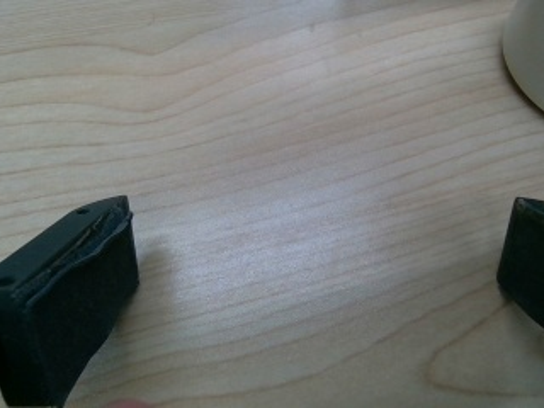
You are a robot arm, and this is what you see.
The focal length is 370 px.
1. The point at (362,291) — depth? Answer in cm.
11.0cm
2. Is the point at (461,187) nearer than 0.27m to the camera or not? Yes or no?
Yes
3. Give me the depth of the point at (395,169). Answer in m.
0.127m
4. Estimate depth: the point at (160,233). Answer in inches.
4.7in
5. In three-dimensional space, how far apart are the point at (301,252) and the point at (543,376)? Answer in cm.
7.5cm
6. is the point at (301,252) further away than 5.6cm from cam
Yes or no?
Yes
